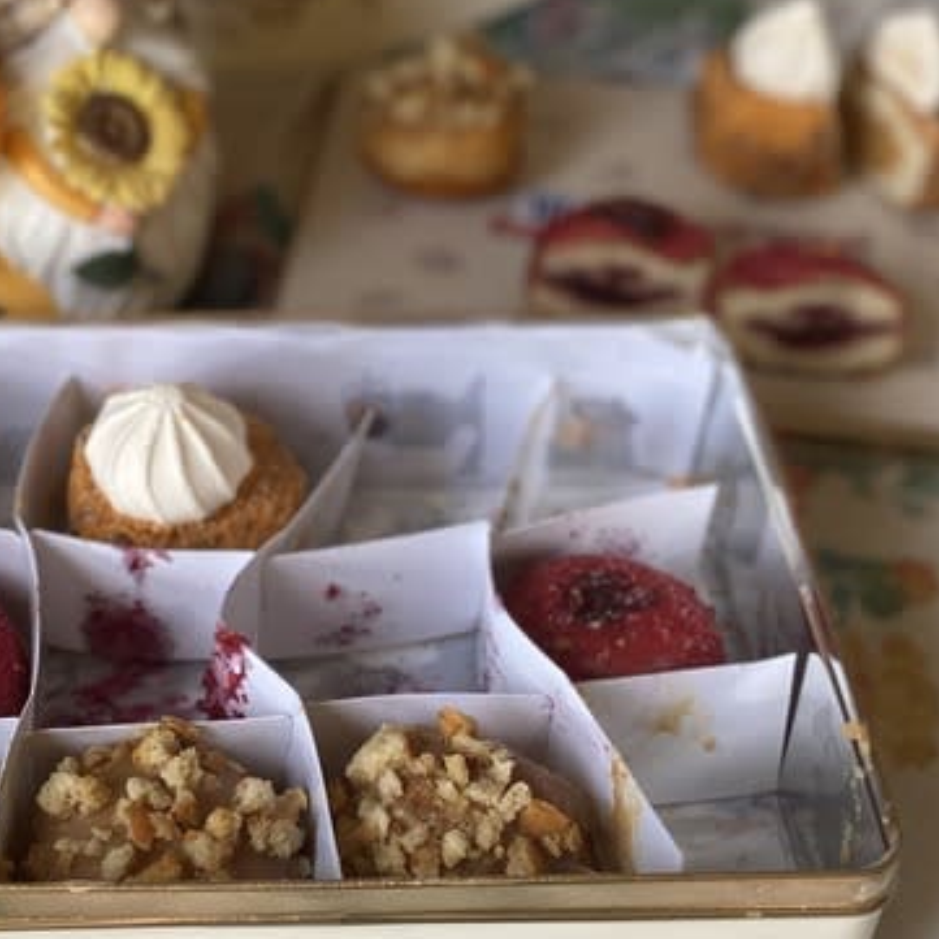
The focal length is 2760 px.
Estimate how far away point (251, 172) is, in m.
0.944
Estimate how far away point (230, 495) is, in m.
0.742
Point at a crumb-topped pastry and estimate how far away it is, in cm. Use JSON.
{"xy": [165, 815], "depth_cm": 66.1}
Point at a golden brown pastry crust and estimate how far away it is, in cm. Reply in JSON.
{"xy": [211, 531], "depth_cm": 74.2}
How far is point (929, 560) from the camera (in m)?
0.806
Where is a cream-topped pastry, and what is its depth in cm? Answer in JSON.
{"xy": [180, 474], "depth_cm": 73.4}
